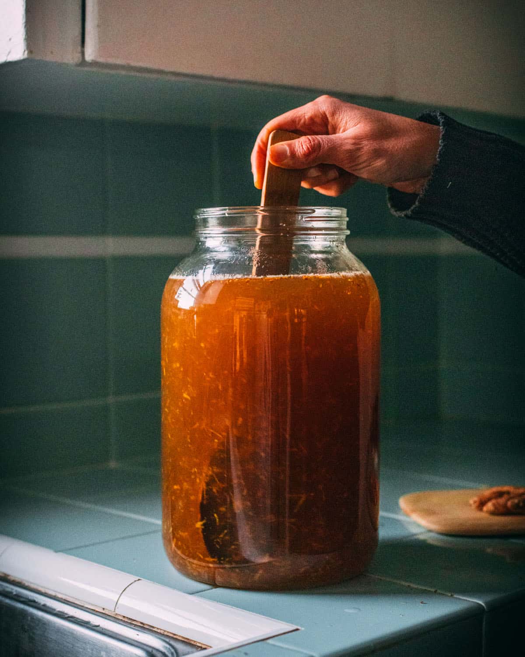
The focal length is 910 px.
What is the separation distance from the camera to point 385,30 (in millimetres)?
1103

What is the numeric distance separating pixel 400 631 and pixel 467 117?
85cm

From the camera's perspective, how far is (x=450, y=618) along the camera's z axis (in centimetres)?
71

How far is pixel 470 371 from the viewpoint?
165cm

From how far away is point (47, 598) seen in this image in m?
0.83

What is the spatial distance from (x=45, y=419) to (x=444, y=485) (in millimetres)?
542

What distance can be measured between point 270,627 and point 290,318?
0.24 metres

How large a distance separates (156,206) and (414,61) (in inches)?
16.9

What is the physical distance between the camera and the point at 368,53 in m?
1.09

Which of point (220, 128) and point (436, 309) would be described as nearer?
point (220, 128)

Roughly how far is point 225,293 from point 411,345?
0.98 m

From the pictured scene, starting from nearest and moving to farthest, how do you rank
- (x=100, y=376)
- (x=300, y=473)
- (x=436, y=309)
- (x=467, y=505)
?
(x=300, y=473), (x=467, y=505), (x=100, y=376), (x=436, y=309)

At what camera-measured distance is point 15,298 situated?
3.96 feet

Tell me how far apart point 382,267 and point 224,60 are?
0.76 m

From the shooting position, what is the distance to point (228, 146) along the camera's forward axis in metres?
1.41

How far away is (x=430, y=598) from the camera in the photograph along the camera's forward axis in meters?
0.75

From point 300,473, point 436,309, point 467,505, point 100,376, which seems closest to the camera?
point 300,473

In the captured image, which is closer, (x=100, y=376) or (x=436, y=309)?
(x=100, y=376)

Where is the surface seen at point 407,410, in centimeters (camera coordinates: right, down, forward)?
(26, 15, 167)

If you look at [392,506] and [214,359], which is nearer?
[214,359]

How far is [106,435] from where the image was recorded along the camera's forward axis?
51.9 inches

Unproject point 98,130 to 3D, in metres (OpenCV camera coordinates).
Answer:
(-0.23, -0.28, 1.28)

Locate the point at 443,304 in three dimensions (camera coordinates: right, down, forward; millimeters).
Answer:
(335, -44, 1688)
